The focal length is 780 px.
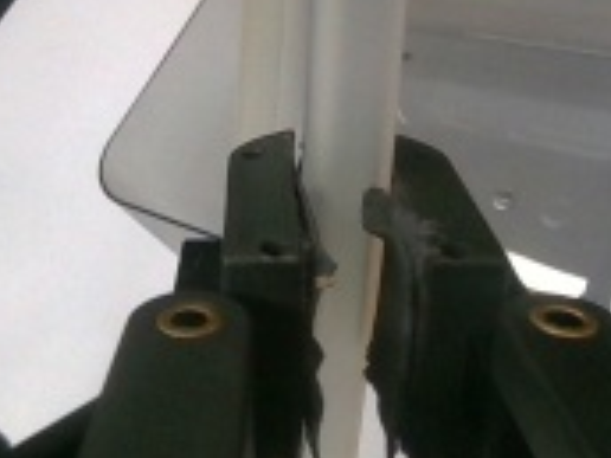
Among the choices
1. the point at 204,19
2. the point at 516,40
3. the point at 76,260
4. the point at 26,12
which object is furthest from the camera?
the point at 26,12

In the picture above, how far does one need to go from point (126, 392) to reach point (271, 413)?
0.074ft

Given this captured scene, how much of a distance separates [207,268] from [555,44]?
0.31 m

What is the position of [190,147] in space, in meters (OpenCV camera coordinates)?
(-0.049, -0.035, 0.321)

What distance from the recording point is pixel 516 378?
0.07 metres

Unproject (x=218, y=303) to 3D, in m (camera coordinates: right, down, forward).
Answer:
(-0.009, 0.007, 0.076)

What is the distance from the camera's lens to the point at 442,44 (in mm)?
377

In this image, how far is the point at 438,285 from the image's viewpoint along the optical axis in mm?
78

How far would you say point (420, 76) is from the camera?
1.224ft

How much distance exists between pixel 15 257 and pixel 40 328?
52mm

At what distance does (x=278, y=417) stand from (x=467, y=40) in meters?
0.32

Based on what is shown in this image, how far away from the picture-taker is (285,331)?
0.08m

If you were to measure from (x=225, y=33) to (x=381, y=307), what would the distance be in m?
0.25

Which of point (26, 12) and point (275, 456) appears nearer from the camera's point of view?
point (275, 456)

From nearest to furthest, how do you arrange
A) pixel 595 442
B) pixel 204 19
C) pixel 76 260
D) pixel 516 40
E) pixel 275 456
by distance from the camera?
pixel 595 442 < pixel 275 456 < pixel 204 19 < pixel 516 40 < pixel 76 260

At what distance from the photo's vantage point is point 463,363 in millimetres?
81

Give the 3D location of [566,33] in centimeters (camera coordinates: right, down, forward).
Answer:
(11.9, -9.0, 35.5)

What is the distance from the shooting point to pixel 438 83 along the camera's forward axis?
0.37 meters

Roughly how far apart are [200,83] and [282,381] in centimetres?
25.1

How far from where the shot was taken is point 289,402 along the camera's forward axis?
0.269ft

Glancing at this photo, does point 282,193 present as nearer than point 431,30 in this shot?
Yes

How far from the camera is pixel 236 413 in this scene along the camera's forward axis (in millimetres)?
62

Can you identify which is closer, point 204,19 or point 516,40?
point 204,19
